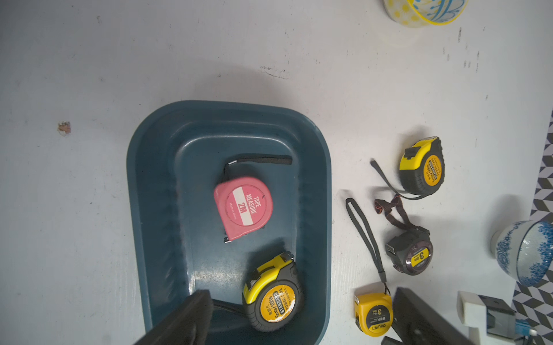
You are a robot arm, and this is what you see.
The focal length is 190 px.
Question: The spot at pixel (x=320, y=70) and the spot at pixel (x=478, y=169): which one is nearer to the camera?
Answer: The spot at pixel (x=320, y=70).

Question: Is the separation between the spot at pixel (x=346, y=81) and the camera under 10 centimetres? Return a boolean.
Answer: False

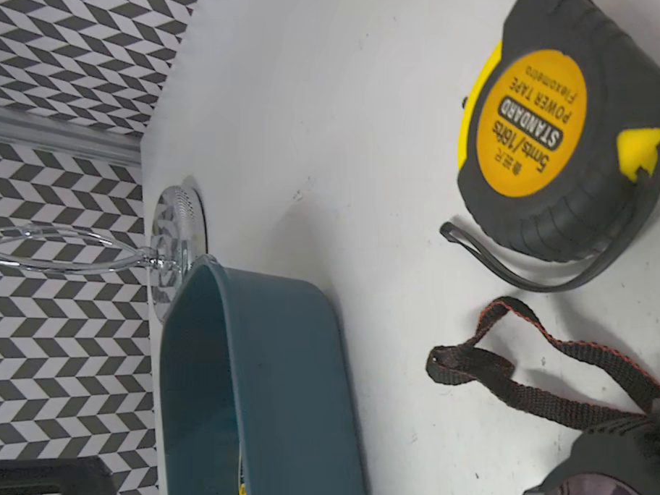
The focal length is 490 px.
Question: The spot at pixel (x=654, y=442) and the spot at pixel (x=96, y=58): which one is nearer to the camera?
Answer: The spot at pixel (x=654, y=442).

Question: Is the separation between the spot at pixel (x=367, y=124) and the camera under 20 centimetres? Return a boolean.
Answer: False

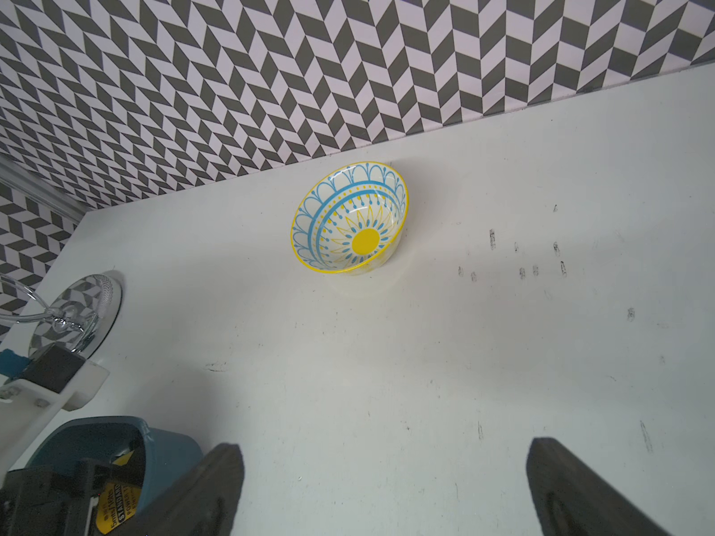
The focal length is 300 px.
Question: The spot at pixel (x=610, y=321) and the spot at pixel (x=349, y=55): which one is nearer to the camera?
Answer: The spot at pixel (x=610, y=321).

Question: Is the separation between the spot at pixel (x=604, y=502) and the camera under 10 centimetres? Return a boolean.
Answer: True

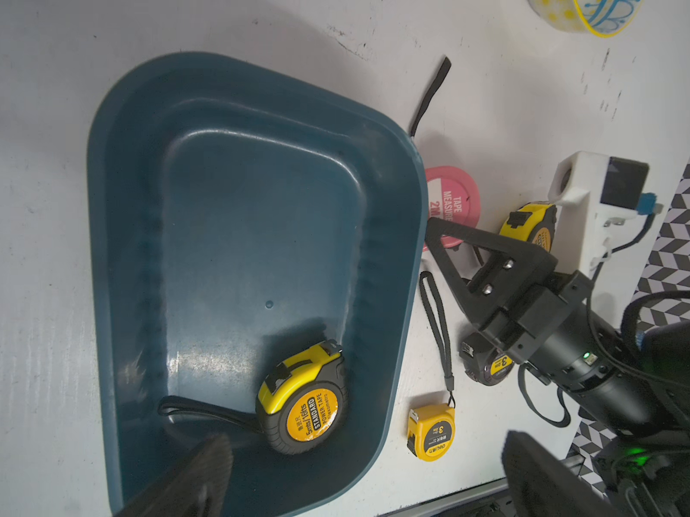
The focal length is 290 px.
Question: The spot at pixel (x=336, y=119) and the spot at pixel (x=644, y=88): which one is nearer to the camera?
Answer: The spot at pixel (x=336, y=119).

Question: Is the separation between the spot at pixel (x=312, y=44) and the camera under 30 centimetres? Return a boolean.
Answer: True

